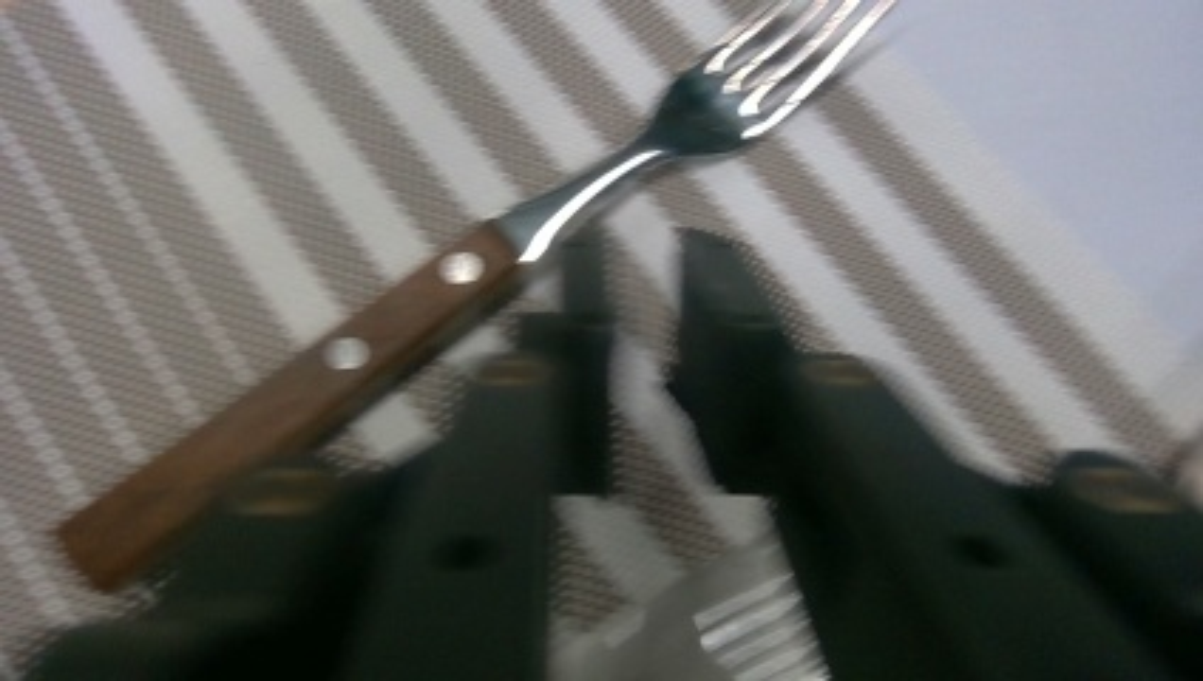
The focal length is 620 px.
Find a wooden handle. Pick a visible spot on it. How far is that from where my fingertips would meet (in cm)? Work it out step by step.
Where the fingertips would meet: at (628, 314), depth ≈ 10.8 cm
Wooden handle: at (307, 401), depth ≈ 10.8 cm
Ahead = object depth − fingertip depth = 10.8 − 10.8 = 0.0 cm
Right of the fingertips ≈ -5.6 cm
Down from the fingertips ≈ 1.5 cm
Straight-line distance = √(ahead² + right² + down²) = √(0.0² + (-5.6)² + 1.5²) = 5.8 cm
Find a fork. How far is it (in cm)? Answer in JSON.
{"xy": [758, 75], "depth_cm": 13.8}
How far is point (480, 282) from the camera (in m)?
0.114
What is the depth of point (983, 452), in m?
0.128
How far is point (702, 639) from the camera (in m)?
0.116
